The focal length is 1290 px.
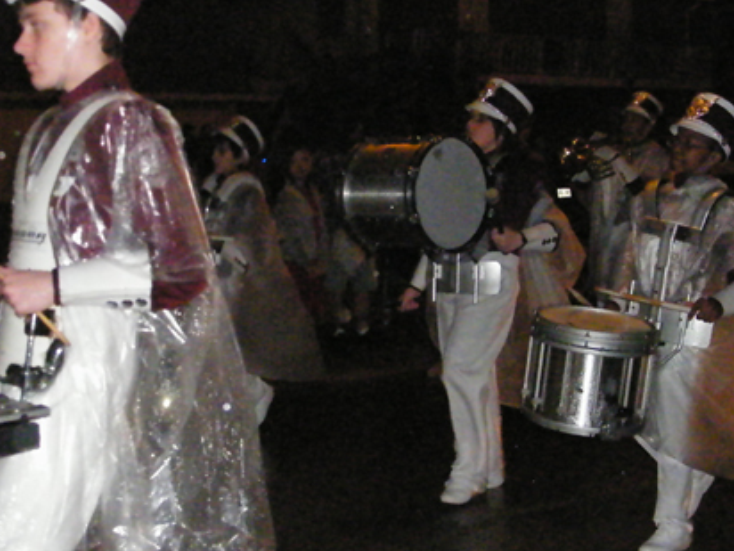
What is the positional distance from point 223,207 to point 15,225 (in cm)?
464

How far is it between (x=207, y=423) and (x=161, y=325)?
11.0 inches

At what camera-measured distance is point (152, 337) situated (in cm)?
312

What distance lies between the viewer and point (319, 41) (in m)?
29.7

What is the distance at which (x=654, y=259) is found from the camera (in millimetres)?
5568

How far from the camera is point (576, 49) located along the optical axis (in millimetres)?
32965

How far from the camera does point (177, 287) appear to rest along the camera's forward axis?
9.84 feet

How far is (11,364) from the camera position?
301cm

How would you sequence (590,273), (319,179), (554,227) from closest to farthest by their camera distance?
1. (554,227)
2. (590,273)
3. (319,179)

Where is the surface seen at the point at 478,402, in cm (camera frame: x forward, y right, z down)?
(615, 52, 59)

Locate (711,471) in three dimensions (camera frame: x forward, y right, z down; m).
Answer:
(5.41, 1.41, 0.80)

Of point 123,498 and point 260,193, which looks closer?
point 123,498

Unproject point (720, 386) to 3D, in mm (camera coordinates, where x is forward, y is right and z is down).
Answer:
(5433, 1458, 453)

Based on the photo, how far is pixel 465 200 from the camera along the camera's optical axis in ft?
19.4

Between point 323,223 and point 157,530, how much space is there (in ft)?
29.8

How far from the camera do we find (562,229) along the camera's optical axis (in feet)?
23.2

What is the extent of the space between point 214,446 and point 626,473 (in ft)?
13.2

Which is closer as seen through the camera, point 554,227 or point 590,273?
point 554,227

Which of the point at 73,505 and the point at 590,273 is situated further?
the point at 590,273

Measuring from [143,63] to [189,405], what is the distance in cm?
2538

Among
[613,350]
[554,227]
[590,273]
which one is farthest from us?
[590,273]

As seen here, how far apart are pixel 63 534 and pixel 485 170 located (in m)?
3.41

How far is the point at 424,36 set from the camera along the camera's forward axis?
29.1 m
